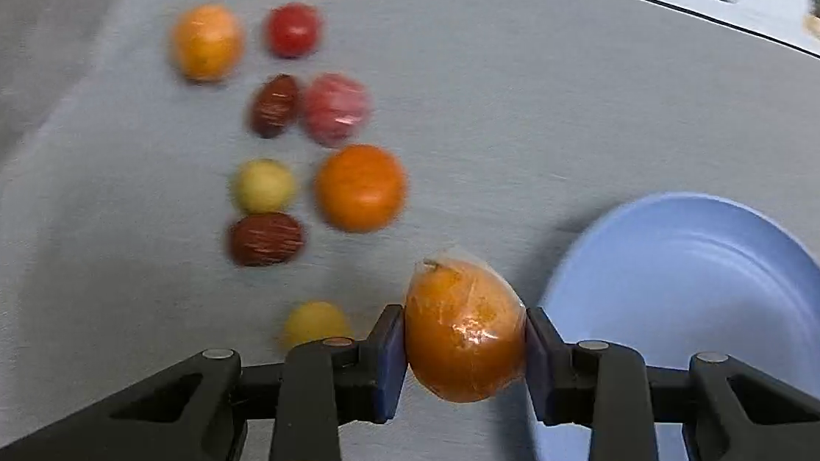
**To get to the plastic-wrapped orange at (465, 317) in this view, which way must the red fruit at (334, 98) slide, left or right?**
right

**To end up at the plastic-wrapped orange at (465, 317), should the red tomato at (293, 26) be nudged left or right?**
right

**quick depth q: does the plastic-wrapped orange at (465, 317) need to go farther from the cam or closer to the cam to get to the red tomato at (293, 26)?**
farther

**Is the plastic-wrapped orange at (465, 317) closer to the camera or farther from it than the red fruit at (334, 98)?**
closer

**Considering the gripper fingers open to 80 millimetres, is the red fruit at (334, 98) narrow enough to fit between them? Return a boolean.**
True

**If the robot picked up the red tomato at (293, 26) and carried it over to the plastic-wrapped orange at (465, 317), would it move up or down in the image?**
down

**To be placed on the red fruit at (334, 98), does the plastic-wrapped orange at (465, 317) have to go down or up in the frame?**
up

